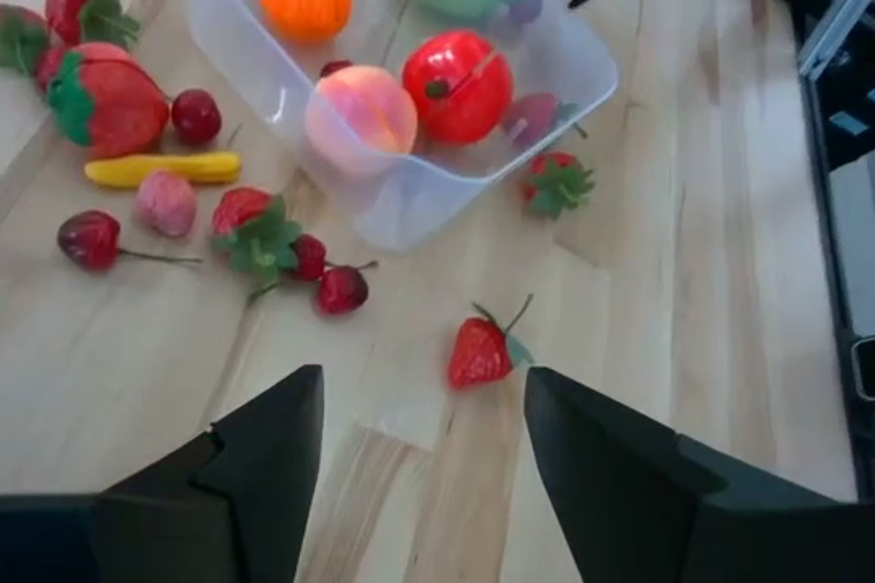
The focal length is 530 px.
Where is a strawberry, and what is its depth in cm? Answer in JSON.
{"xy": [556, 187], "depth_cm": 30.0}
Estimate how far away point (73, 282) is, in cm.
21.7
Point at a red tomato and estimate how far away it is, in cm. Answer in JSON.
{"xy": [459, 83], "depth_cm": 26.5}
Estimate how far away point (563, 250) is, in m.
0.312
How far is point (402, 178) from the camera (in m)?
0.214
